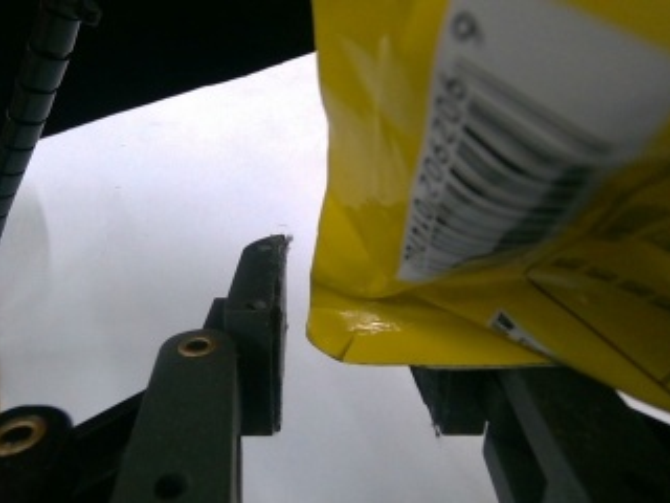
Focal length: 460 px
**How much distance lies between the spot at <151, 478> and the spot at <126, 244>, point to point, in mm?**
231 mm.

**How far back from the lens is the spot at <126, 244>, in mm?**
255 mm.

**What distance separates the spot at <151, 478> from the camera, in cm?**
4.9 cm.

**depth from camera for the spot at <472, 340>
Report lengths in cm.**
6.9 cm.

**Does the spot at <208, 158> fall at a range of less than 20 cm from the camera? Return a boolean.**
False

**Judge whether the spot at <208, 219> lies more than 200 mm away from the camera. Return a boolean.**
True

